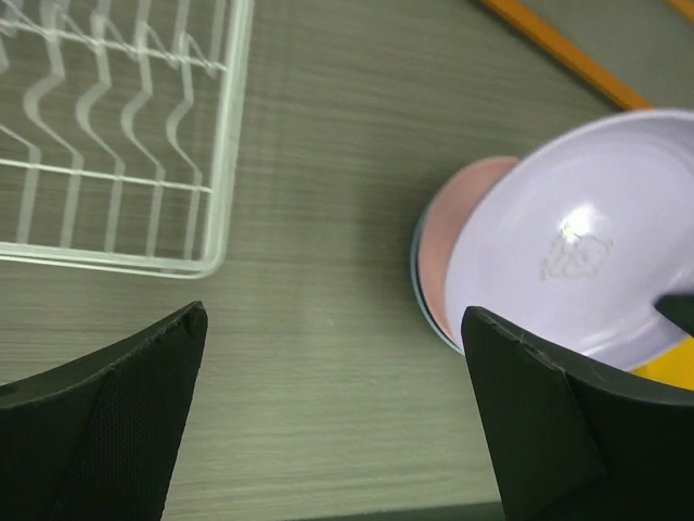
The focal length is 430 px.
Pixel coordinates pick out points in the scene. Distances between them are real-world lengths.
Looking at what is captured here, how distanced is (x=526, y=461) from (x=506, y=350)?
27 millimetres

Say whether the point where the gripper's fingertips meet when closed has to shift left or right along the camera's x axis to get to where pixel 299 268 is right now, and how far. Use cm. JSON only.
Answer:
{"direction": "left", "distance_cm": 4.1}

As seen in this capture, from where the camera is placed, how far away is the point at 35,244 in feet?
1.093

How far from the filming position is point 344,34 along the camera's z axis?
0.422m

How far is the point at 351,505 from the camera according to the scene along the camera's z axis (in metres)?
0.384

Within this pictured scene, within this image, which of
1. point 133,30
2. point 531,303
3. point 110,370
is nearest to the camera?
point 110,370

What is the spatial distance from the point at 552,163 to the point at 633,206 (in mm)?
73

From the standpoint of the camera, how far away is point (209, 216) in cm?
37.1

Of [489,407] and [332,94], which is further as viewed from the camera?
[332,94]

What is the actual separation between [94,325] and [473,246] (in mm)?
298

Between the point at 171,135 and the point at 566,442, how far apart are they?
37.6 cm

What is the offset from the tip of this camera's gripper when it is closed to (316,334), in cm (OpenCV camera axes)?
(-2.6, 4.7, 23.9)

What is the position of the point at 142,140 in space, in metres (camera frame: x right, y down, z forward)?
(-0.176, -0.105, 0.362)

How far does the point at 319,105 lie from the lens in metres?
0.409

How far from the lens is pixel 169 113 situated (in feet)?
1.212

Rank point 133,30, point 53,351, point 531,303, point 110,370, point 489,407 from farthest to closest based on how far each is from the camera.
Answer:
point 133,30
point 53,351
point 531,303
point 489,407
point 110,370

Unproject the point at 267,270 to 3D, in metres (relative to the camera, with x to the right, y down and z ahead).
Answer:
(-0.072, 0.007, 0.381)

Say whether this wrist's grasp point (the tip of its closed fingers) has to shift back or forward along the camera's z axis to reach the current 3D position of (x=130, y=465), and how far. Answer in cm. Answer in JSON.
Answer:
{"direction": "back", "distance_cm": 5.5}

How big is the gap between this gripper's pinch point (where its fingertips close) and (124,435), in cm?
7.6

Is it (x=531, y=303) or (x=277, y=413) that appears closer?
(x=531, y=303)

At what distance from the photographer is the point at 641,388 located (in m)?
0.076

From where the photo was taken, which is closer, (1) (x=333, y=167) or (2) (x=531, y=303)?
(2) (x=531, y=303)

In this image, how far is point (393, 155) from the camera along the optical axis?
42.5 cm

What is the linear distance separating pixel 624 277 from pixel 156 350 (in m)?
0.306

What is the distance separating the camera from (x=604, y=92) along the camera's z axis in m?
0.488

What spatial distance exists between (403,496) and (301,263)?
9.43 inches

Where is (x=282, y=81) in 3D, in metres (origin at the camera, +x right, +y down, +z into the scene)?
(-0.062, -0.171, 0.401)
